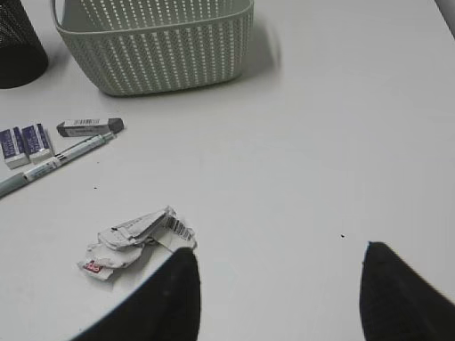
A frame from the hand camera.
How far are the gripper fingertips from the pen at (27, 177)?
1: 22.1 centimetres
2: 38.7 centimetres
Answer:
2
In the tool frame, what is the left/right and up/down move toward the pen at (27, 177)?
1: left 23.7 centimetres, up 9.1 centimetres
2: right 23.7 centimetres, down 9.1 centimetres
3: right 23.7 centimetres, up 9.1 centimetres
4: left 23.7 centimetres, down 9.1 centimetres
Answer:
4
